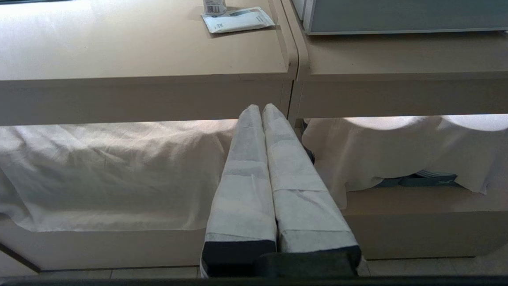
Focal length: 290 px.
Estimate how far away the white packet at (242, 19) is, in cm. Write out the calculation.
Actual size ~ 12.2 cm
Opposite edges: (206, 24), (269, 16)
Size in pixels = sqrt((269 - 206)**2 + (24 - 16)**2) = 64 px
Depth = focal length * actual size / size in pixels = 290 * 12.2 / 64 = 55.3 cm
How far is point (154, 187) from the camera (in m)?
0.767
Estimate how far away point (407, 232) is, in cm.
89.0
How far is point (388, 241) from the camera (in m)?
0.933
